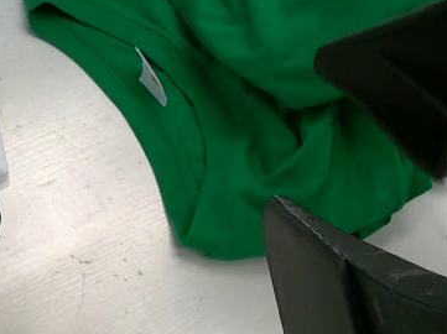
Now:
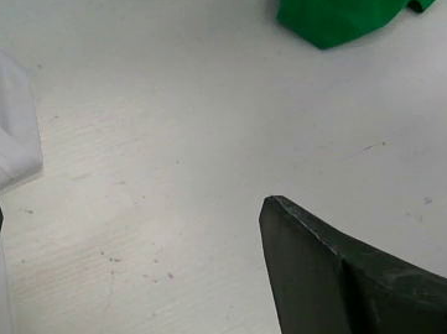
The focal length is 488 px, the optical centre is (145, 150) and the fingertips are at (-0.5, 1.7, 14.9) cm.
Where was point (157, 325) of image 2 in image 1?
[130, 322]
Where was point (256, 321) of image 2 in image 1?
[225, 311]
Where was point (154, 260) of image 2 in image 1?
[123, 259]
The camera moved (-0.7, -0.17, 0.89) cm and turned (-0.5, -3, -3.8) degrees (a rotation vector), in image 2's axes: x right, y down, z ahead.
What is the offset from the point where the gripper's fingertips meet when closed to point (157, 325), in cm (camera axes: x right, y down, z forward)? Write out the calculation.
Same point in image 1: (130, 322)
Lens distortion: small
With the camera's turn undone = (130, 322) rotated by (0.5, 3, 3.8) degrees = (144, 317)
Disparity in x = 144 − 157 = -13 px
Pixels from centre = 144 − 145 = -1 px
Depth = (focal length × move right − pixels from centre × move ahead) ÷ disparity = (488 × (-0.7) − (-1) × 0.89) ÷ (-13) = (-341.6 − (-0.89)) ÷ (-13) = -340.71 ÷ (-13) = 26.2 cm
Right of the camera = (x − centre x) × depth ÷ focal length = (157 − 145) × 26.2 ÷ 488 = 0.6 cm
Down from the camera = (y − centre y) × depth ÷ focal length = (325 − 150) × 26.2 ÷ 488 = 9.4 cm
From the fingertips = (right, down, depth) − fingertips = (0.6, 9.4, 26.2) − (-0.5, 1.7, 14.9) = (1.1, 7.7, 11.3) cm
Would the fingertips close on that exact spot? no
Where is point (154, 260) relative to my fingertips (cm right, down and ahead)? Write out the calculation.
Same point in image 1: (123, 259)
Lens distortion: small
With the camera's turn undone = (123, 259) rotated by (0.5, 3, 3.8) degrees = (142, 254)
Disparity in x = 142 − 154 = -12 px
Pixels from centre = 142 − 145 = -3 px
Depth = (focal length × move right − pixels from centre × move ahead) ÷ disparity = (488 × (-0.7) − (-3) × 0.89) ÷ (-12) = (-341.6 − (-2.67)) ÷ (-12) = -338.93 ÷ (-12) = 28.2 cm
Right of the camera = (x − centre x) × depth ÷ focal length = (154 − 145) × 28.2 ÷ 488 = 0.5 cm
Down from the camera = (y − centre y) × depth ÷ focal length = (260 − 150) × 28.2 ÷ 488 = 6.4 cm
From the fingertips = (right, down, depth) − fingertips = (0.5, 6.4, 28.2) − (-0.5, 1.7, 14.9) = (1.0, 4.7, 13.3) cm
Would the fingertips close on that exact spot? no
